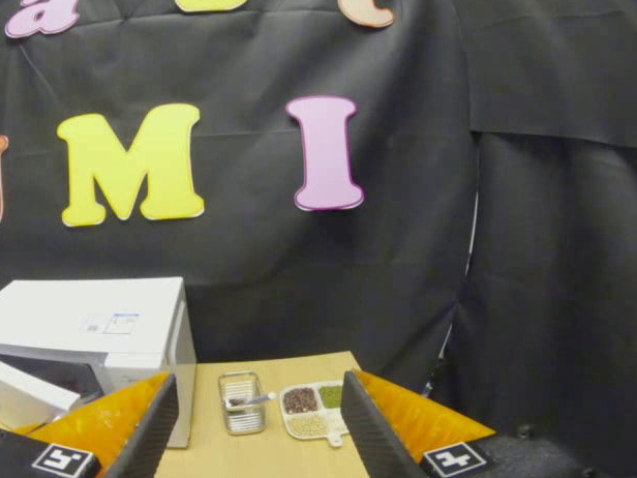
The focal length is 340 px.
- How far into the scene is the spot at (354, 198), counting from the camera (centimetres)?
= 79.8
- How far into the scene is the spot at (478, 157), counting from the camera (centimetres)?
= 86.9
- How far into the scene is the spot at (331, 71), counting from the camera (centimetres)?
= 72.7
